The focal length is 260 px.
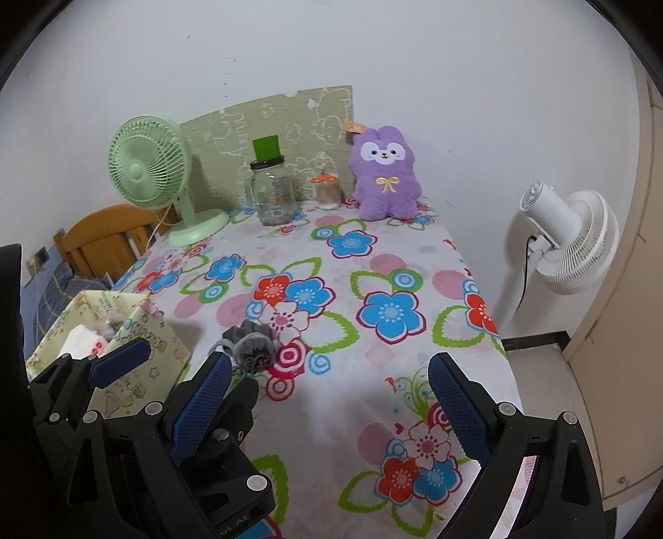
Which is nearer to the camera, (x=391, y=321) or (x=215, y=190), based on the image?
(x=391, y=321)

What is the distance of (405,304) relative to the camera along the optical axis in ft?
0.985

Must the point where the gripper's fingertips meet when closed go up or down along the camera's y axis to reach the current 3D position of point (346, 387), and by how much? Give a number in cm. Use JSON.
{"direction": "down", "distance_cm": 6.0}

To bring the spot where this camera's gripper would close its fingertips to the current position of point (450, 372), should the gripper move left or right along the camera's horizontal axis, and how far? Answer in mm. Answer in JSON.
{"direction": "right", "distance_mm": 49}

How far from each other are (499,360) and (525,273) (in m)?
0.446

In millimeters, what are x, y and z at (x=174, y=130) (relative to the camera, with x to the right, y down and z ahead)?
(-292, -289, 351)

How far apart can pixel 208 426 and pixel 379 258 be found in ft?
1.113

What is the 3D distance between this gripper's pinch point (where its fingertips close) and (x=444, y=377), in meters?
0.059

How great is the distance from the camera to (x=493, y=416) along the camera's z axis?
2.48 inches

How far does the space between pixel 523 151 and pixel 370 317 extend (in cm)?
62.9

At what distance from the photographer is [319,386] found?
9.00 inches

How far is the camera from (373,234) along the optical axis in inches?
17.53

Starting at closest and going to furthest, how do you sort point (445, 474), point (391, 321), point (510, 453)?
1. point (510, 453)
2. point (445, 474)
3. point (391, 321)

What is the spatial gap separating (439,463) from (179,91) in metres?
0.863

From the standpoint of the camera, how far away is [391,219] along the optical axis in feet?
1.611

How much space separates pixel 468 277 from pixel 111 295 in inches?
18.65

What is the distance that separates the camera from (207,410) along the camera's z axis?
84 mm

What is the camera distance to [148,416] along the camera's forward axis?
6.1 centimetres

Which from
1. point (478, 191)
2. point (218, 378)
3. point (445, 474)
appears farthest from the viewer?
point (478, 191)

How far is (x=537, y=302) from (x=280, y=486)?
1.072 meters

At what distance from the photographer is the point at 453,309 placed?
0.927 ft

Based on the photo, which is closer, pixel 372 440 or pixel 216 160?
pixel 372 440

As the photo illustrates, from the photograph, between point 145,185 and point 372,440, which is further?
point 145,185

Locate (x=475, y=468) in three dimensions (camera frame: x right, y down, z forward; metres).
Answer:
(0.118, 0.148, 0.140)

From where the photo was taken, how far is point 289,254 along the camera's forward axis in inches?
16.67

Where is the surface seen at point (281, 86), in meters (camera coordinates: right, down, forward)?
(-0.112, -0.455, 0.453)

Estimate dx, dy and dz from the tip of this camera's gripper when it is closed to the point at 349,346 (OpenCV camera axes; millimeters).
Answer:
(19, 29, 133)
